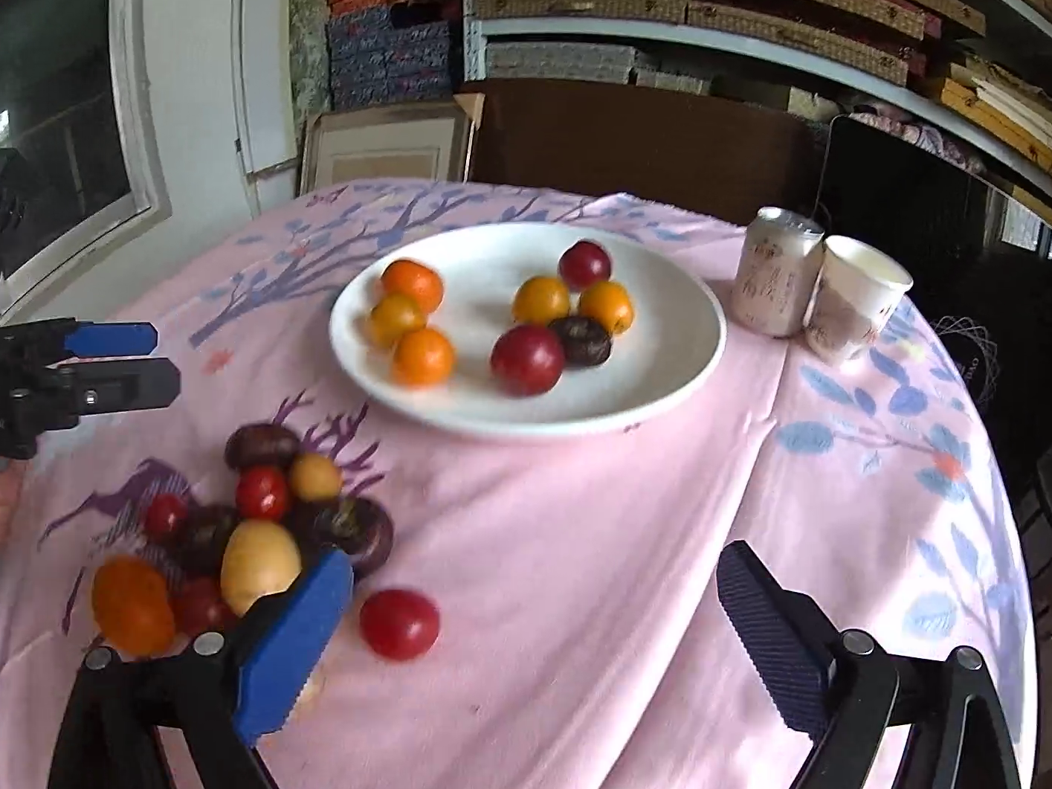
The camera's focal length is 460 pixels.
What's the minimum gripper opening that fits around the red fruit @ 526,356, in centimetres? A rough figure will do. 4 centimetres
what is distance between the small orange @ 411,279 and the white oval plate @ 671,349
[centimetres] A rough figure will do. 18 centimetres
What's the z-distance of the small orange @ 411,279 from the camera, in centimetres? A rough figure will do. 29 centimetres
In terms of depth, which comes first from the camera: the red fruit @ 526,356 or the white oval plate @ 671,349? The red fruit
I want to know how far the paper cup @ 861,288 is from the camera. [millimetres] 243 millimetres
